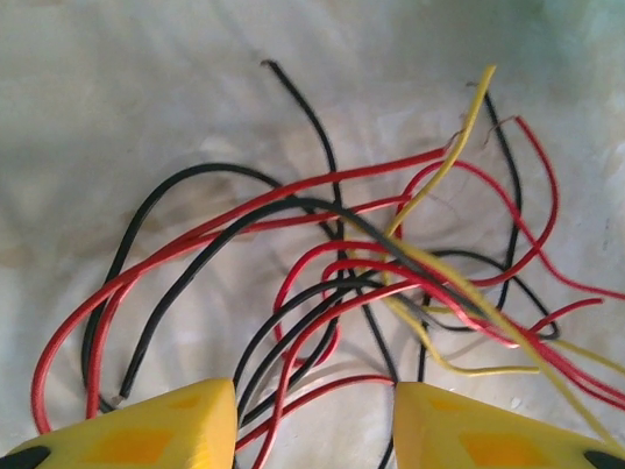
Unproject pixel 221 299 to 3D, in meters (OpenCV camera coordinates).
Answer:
(-0.033, 0.023, 0.165)

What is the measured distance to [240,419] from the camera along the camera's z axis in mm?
168

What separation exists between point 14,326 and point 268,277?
0.083 m

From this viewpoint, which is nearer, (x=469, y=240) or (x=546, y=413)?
(x=469, y=240)

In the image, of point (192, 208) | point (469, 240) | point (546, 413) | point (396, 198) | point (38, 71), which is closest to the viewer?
point (38, 71)

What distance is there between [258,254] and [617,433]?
306mm

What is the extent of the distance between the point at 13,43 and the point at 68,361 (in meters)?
0.095

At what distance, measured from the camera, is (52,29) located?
134 millimetres

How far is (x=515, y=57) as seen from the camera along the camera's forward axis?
9.40 inches

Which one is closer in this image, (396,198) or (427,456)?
(427,456)

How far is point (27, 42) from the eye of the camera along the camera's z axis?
131 millimetres

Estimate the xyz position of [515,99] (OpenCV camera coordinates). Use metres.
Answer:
(0.107, -0.071, 0.241)

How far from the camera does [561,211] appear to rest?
0.877 feet

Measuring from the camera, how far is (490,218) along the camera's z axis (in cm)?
23.6

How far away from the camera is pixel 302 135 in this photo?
0.178m

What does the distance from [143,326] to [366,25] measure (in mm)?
147

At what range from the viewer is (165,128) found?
0.152 metres
